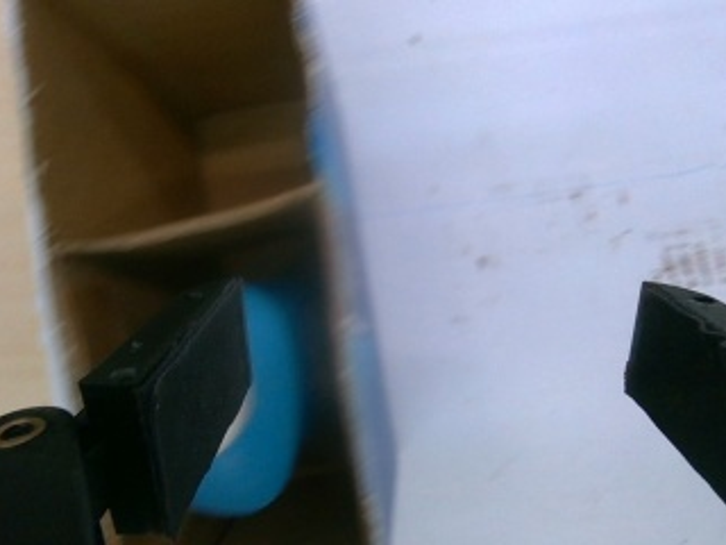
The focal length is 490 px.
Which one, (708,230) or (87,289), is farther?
(708,230)

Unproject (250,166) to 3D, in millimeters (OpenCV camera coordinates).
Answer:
(-74, -70, 332)

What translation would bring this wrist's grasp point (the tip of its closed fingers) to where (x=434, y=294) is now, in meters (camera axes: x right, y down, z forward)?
(0.033, 0.007, 0.215)

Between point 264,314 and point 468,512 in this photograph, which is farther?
point 468,512

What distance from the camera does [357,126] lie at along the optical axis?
0.331 m

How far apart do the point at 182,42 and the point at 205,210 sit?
115mm

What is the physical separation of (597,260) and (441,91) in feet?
0.504

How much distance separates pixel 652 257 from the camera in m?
0.318

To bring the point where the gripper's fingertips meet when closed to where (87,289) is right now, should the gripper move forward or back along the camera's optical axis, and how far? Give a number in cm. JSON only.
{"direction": "forward", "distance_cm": 7.6}

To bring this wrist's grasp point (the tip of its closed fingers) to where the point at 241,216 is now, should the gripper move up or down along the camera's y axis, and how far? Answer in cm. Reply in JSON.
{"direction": "up", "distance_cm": 2.7}

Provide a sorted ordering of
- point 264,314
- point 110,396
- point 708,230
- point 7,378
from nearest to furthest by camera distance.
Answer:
point 110,396 → point 264,314 → point 708,230 → point 7,378

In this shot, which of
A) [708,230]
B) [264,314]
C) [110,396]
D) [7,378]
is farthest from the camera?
[7,378]

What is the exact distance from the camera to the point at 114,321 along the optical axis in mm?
203

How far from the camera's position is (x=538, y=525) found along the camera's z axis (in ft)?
1.060

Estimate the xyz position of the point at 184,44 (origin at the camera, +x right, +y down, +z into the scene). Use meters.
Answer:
(-0.086, -0.111, 0.242)

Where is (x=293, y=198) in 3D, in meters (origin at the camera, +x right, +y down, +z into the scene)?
(-0.023, -0.025, 0.169)

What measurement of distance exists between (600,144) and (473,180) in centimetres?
8.9

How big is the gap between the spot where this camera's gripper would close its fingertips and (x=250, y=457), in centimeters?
10.0

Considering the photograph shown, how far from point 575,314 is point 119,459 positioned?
0.308 metres

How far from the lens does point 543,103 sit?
0.323 metres

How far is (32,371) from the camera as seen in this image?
36.4cm

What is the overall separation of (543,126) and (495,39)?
6.6cm

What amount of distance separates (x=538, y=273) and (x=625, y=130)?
4.41 inches

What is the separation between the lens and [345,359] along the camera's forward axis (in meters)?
0.167

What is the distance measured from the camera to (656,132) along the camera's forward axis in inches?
12.52

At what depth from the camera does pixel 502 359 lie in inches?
12.78
